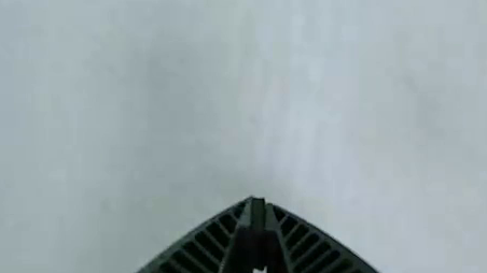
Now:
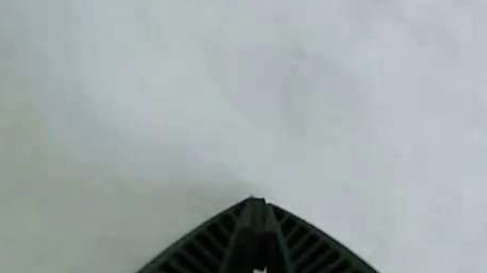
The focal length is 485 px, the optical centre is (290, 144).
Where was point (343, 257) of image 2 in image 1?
on the gripper
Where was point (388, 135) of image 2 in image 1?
out of view
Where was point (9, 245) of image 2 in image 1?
out of view
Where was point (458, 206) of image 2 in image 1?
out of view
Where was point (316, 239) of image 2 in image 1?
on the gripper
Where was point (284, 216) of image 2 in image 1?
on the gripper
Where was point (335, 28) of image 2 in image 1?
out of view
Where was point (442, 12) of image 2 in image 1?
out of view
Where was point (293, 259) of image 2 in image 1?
on the gripper
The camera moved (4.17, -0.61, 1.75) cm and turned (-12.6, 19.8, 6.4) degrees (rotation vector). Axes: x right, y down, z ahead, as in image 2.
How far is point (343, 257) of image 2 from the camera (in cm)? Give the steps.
Same point in image 1: it moves with the camera, so can't triangulate
Estimated depth ≈ 10.4 cm
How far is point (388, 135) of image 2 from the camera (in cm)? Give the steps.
Same point in image 1: out of view, so can't triangulate
Estimated depth ≈ 12.9 cm
